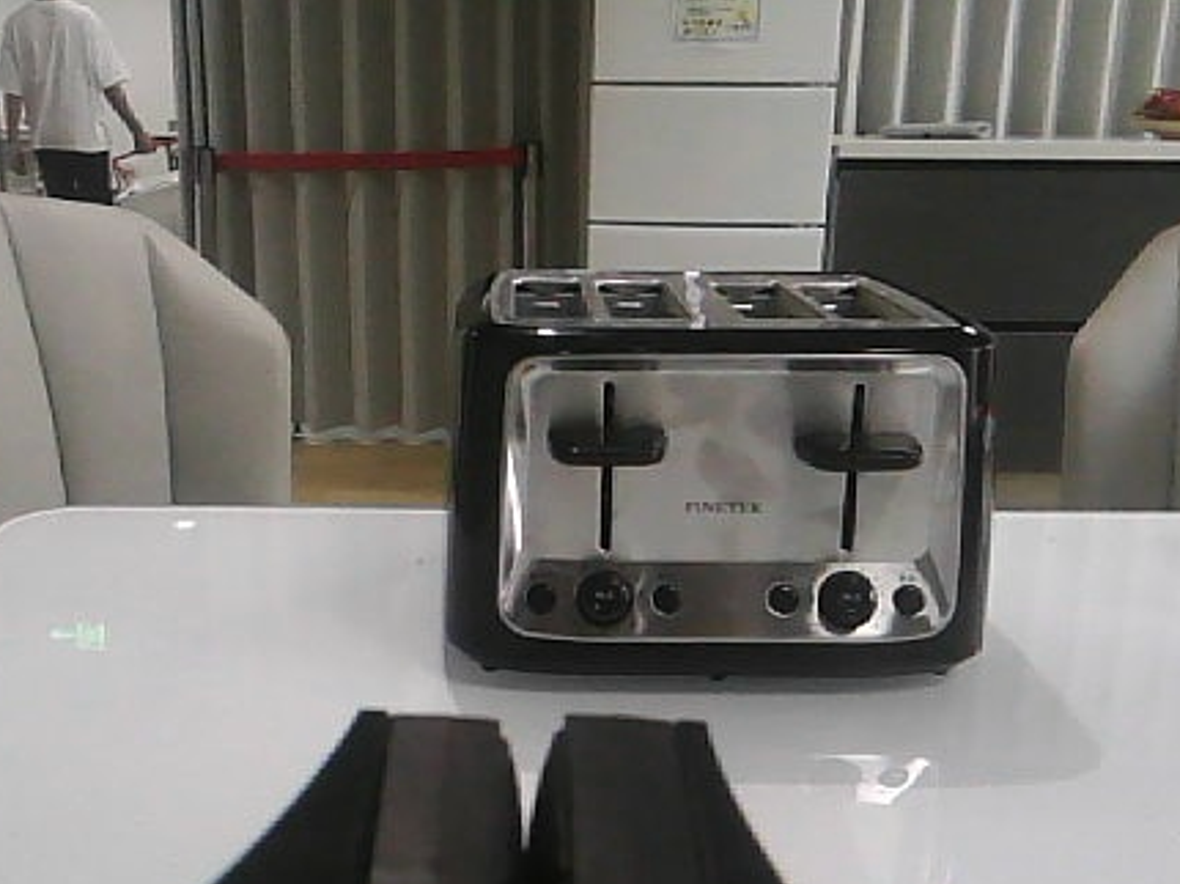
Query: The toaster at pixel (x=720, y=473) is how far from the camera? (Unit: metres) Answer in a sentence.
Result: From the lens, the toaster at pixel (x=720, y=473) is about 0.629 metres away.
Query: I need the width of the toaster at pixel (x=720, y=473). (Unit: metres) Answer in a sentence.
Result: Width-wise, the toaster at pixel (x=720, y=473) comes in at 0.251 metres.
